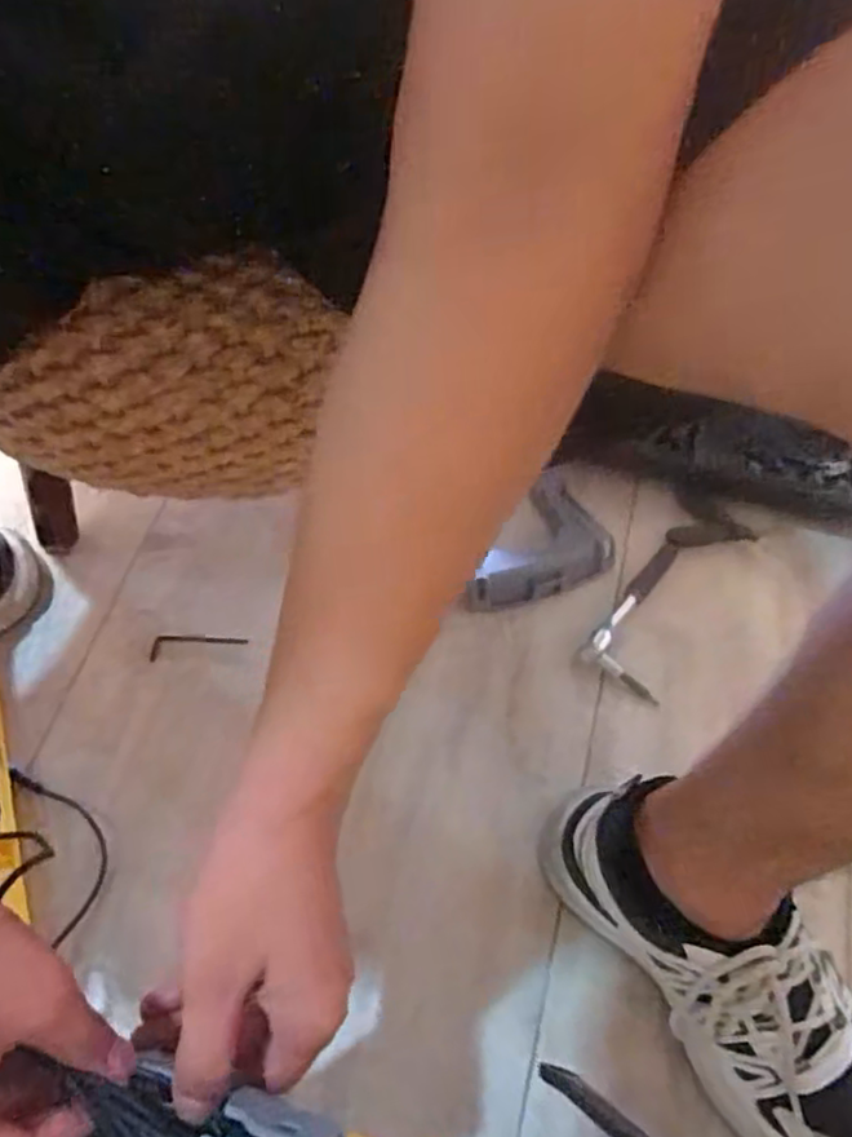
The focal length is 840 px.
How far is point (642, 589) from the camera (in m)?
0.69
